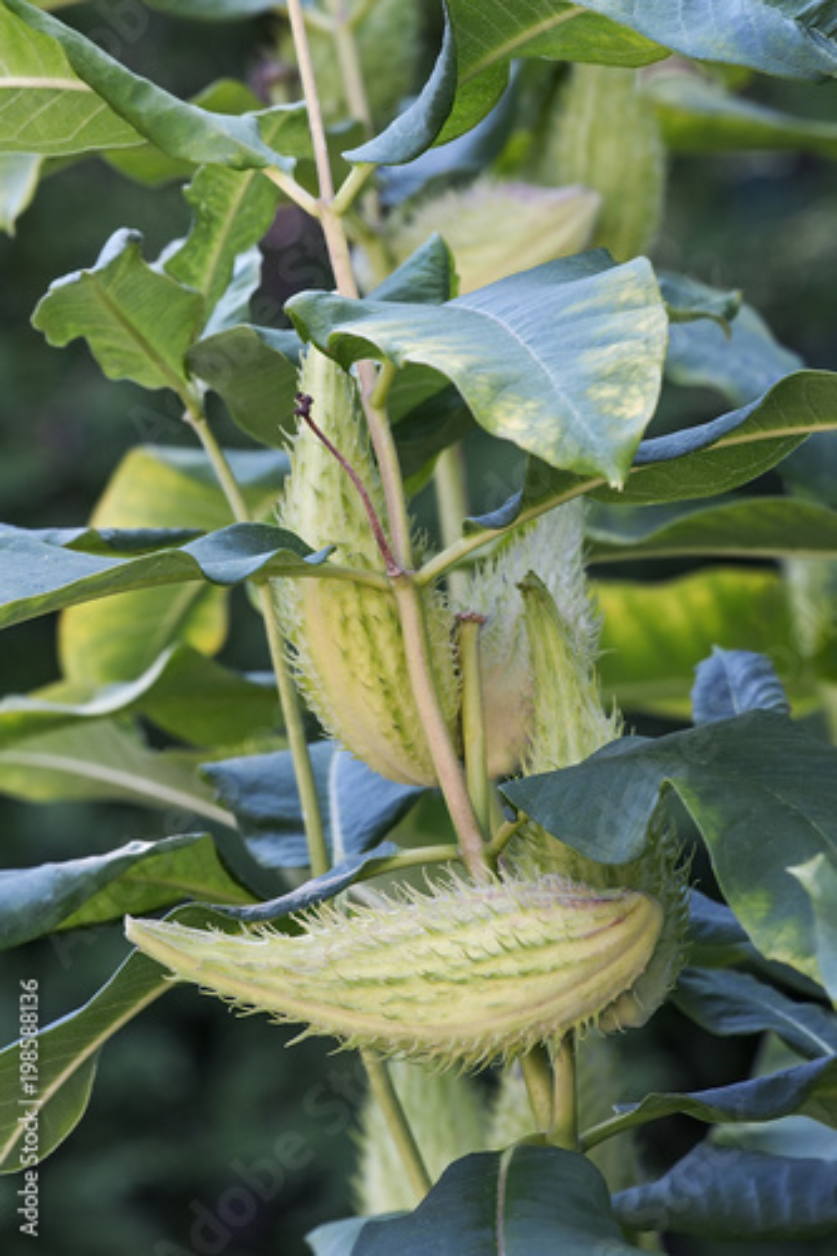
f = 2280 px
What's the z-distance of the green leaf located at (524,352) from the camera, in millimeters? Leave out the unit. 420
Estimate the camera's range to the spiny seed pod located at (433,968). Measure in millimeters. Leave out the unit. 445
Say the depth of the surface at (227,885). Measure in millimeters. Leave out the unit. 578
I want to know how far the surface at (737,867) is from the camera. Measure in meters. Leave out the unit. 0.44
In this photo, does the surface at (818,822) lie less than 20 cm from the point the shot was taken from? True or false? False.
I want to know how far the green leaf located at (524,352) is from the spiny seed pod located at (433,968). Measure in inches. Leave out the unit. 5
